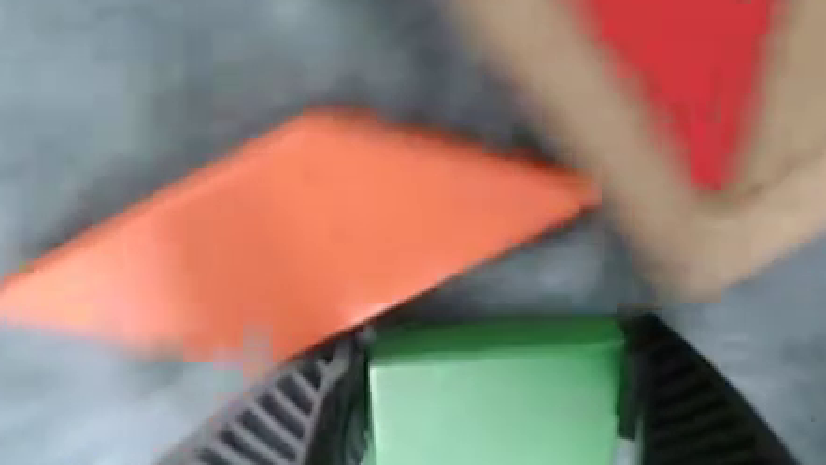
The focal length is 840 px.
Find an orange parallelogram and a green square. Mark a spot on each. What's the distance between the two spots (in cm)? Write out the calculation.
Orange parallelogram: at (294, 234), depth ~ 10.3 cm
Green square: at (494, 439), depth ~ 11.8 cm
Gap in the image plane ~ 3.8 cm
Depth gap = 11.8 - 10.3 = 1.5 cm
Distance = sqrt(gap in the image plane**2 + depth gap**2) = sqrt(3.8**2 + 1.5**2) = 4.1 cm
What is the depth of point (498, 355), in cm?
11.2
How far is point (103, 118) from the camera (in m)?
0.104
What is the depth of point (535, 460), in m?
0.120
